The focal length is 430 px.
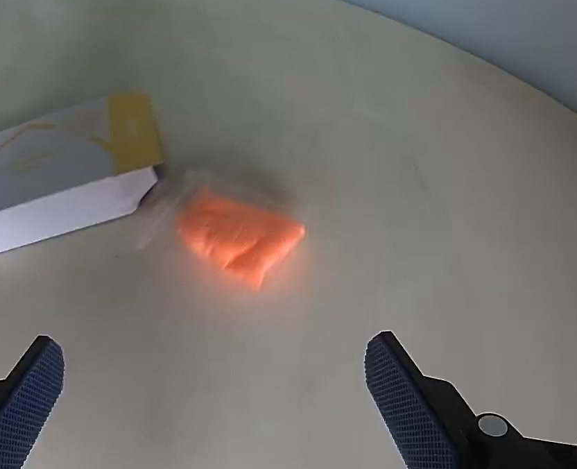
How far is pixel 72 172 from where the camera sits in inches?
7.04

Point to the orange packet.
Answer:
(243, 238)

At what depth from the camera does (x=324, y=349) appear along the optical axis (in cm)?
18.1

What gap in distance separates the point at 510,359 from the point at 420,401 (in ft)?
0.415

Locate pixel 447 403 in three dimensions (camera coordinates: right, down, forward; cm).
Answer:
(3.5, 3.5, 8.2)

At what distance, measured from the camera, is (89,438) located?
0.512 feet

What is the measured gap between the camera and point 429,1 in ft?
0.921

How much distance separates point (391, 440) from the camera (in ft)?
0.533

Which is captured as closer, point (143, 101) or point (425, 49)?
point (143, 101)

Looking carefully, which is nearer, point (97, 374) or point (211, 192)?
point (97, 374)

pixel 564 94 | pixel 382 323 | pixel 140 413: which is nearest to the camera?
pixel 140 413

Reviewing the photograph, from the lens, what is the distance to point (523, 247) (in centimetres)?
20.7

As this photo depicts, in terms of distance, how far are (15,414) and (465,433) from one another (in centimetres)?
9.3

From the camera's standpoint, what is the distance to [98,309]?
0.607 feet

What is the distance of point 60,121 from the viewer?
19.4 cm

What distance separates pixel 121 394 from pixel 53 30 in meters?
0.310

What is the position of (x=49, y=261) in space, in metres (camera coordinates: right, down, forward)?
(-0.122, 0.015, 0.196)

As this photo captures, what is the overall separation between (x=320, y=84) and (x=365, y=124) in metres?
0.041
